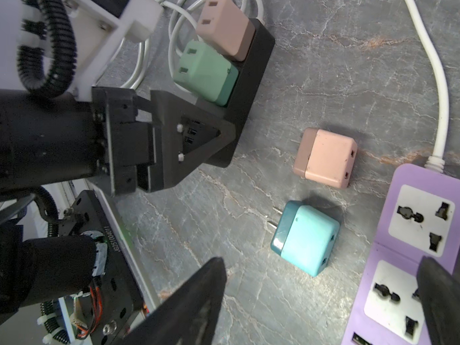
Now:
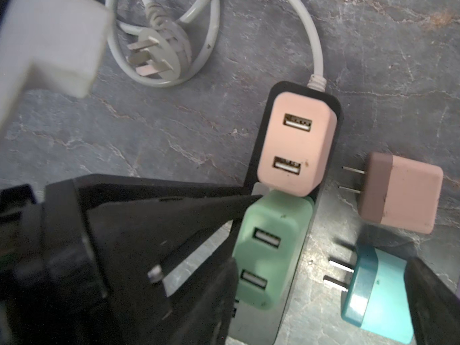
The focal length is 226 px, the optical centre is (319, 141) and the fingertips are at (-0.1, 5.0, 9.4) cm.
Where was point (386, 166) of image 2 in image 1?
[313, 135]
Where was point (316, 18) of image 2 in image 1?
[294, 48]
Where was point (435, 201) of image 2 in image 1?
[343, 161]
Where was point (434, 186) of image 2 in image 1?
[343, 150]
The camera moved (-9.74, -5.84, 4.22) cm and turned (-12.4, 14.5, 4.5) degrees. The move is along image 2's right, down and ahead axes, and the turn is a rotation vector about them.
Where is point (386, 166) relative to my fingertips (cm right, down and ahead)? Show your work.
In image 1: (313, 135)
Lens distortion: small
With the camera's turn undone = (313, 135) rotated by (12.4, -14.5, -4.5) degrees = (250, 86)
Disparity in x = 250 - 386 = -136 px
Pixels from centre = 250 - 319 = -69 px
Depth = (focal length · move right - pixels from centre · move ahead) / disparity = (226 · (-9.74) - (-69) · 4.22) / (-136) = (-2201.24 - (-291.18)) / (-136) = -1910.06 / (-136) = 14.0 cm
Right of the camera ≈ 4.1 cm
Down from the camera ≈ 1.4 cm
From the fingertips = (right, down, depth) - fingertips = (4.1, 1.4, 14.0) - (-0.1, 5.0, 9.4) = (4.2, -3.6, 4.6) cm
If I closed now, would that point be between the fingertips? no
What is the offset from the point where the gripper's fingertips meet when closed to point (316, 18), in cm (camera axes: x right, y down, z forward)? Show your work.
In image 1: (294, 48)
Lens distortion: small
With the camera's turn undone = (294, 48) rotated by (12.4, -14.5, -4.5) degrees = (214, -21)
Disparity in x = 214 - 316 = -102 px
Pixels from centre = 214 - 319 = -105 px
Depth = (focal length · move right - pixels from centre · move ahead) / disparity = (226 · (-9.74) - (-105) · 4.22) / (-102) = (-2201.24 - (-443.1)) / (-102) = -1758.14 / (-102) = 17.2 cm
Right of the camera ≈ -0.3 cm
Down from the camera ≈ -8.8 cm
From the fingertips = (right, down, depth) - fingertips = (-0.3, -8.8, 17.2) - (-0.1, 5.0, 9.4) = (-0.2, -13.8, 7.8) cm
If I closed now, would that point be between the fingertips? no
